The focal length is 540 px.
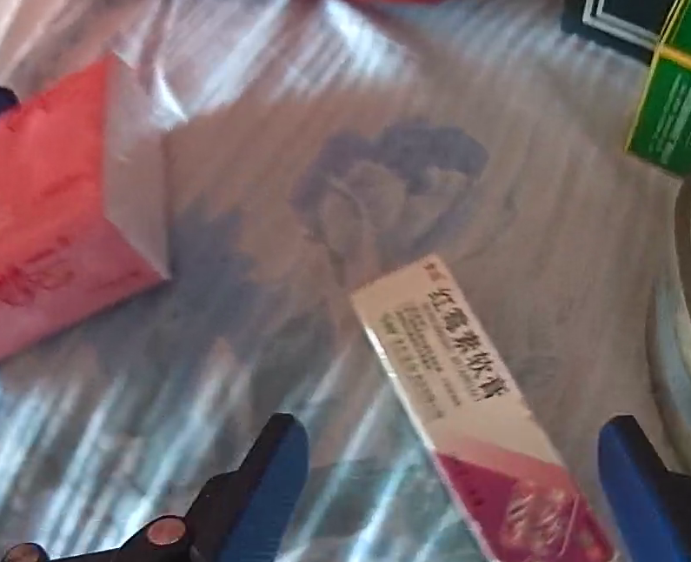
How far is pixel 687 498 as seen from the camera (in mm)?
72

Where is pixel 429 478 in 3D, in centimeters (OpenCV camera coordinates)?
(2.2, 5.5, 14.0)

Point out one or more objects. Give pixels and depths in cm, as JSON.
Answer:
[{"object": "small ointment box", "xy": [481, 435], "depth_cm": 12.7}, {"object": "tissue pack", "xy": [29, 225], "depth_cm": 14.7}, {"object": "tabletop", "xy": [116, 470], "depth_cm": 16.0}]

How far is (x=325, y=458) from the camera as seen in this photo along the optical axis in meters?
0.15

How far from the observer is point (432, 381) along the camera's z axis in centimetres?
13.5

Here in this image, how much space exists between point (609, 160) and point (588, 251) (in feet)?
0.13

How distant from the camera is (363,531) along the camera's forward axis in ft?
0.45

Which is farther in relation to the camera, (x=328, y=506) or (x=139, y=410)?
(x=139, y=410)

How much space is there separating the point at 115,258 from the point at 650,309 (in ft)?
0.55

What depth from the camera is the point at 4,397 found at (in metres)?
0.18

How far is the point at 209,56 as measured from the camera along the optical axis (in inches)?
9.28

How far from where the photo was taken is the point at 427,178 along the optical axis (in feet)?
0.60

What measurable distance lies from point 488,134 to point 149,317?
137mm

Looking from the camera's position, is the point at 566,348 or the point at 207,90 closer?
the point at 566,348

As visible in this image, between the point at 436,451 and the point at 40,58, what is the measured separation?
31.5 cm

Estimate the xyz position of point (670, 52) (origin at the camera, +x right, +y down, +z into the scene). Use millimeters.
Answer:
(92, -68, 126)

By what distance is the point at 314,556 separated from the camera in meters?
0.14

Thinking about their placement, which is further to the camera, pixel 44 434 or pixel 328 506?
pixel 44 434
